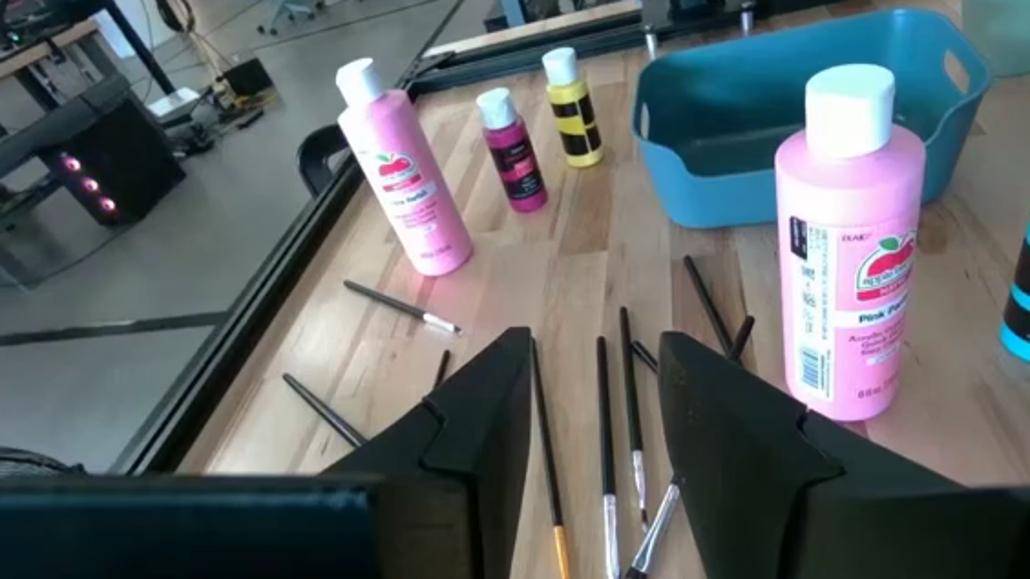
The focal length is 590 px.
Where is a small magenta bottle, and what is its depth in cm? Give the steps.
Pixel: (506, 134)
Edges: (489, 92), (533, 208)
Span in pixels = √((533 - 489)² + (208 - 92)²) = 124 px
Actual span ≈ 9.9 cm
Distance = focal length × actual span / span in pixels = 590 × 9.9 / 124 = 47.1 cm
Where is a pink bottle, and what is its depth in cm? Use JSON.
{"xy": [851, 161], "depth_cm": 20.6}
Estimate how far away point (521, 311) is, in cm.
40.2
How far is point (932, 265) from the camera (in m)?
0.333
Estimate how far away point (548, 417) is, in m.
0.329
